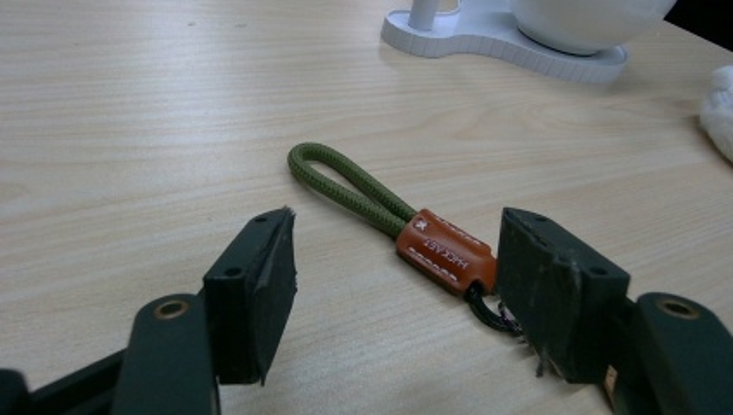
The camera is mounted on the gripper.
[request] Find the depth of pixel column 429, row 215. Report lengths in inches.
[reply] 6.0
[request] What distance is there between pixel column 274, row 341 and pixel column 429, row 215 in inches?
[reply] 3.5
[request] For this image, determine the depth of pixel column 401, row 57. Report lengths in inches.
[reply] 11.2
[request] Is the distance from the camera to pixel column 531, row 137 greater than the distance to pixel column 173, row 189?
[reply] yes
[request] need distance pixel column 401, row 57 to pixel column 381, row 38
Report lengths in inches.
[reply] 1.3
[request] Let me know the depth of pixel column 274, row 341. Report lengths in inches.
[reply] 3.1
